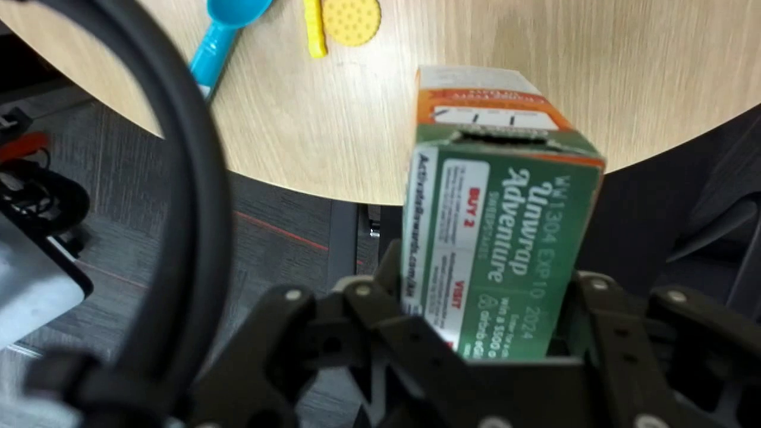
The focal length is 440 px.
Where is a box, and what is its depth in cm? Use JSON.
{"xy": [506, 167], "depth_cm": 10.7}
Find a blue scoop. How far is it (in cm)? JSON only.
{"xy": [236, 18], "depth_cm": 34.3}
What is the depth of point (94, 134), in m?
1.265
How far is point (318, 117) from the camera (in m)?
0.402
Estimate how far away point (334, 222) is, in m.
0.613
